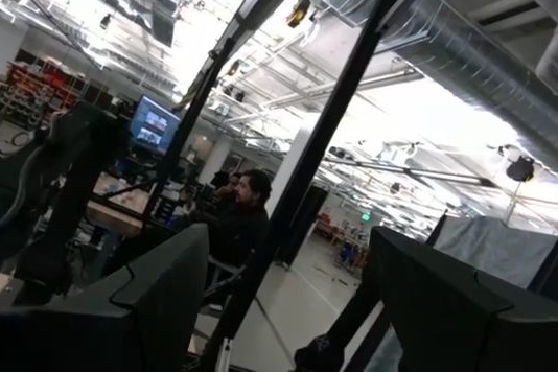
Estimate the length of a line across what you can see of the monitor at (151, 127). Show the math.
Real span ≈ 39.1 cm
Opposite edges: (144, 146), (161, 107)
Span in the image = √((161 − 144)² + (146 − 107)²) = 43 px
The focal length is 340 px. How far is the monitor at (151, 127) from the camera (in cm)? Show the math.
Depth = focal length × real span ÷ span in the image = 340 × 39.1 ÷ 43 = 309.2 cm
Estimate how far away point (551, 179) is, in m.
3.67
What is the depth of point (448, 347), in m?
0.07
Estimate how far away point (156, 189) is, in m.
2.04
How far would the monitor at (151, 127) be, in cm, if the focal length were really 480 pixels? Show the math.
Depth = focal length × real span ÷ span in the image = 480 × 39.1 ÷ 43 = 436.5 cm
